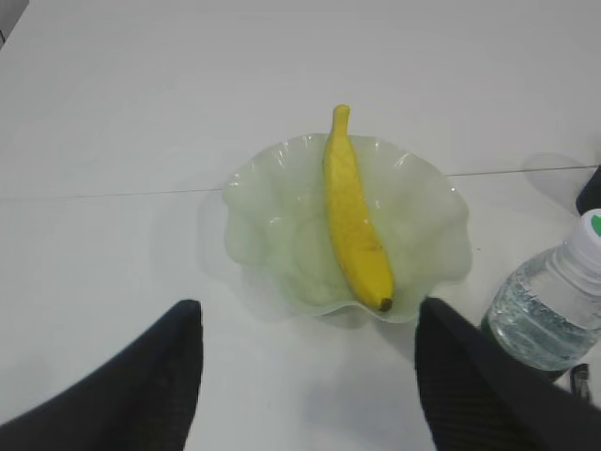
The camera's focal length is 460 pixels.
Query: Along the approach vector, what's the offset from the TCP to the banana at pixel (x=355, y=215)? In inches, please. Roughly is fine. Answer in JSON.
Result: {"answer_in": 12}
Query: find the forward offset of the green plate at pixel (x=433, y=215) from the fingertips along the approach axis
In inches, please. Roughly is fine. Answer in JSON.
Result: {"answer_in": 12}
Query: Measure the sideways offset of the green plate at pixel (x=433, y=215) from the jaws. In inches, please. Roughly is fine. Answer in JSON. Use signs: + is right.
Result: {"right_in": 5}
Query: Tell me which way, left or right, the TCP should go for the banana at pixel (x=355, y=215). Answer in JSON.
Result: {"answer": "right"}
